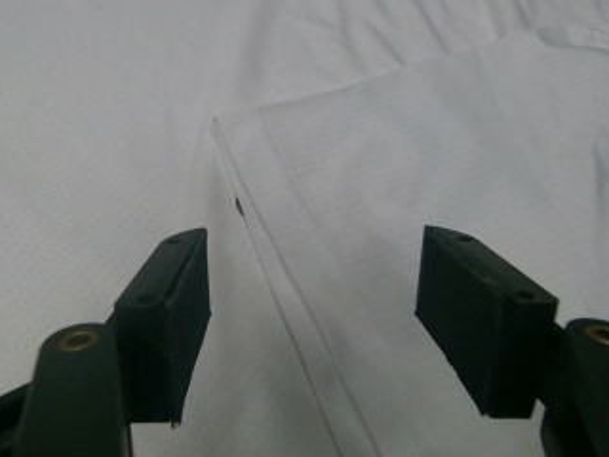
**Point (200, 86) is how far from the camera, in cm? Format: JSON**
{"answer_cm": 16.8}

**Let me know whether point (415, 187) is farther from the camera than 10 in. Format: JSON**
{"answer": false}

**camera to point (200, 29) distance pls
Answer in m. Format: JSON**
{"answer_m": 0.182}

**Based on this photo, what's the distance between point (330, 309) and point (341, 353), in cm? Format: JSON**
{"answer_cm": 1.4}

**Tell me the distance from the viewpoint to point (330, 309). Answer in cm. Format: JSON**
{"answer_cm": 13.5}

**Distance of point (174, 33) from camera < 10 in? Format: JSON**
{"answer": true}

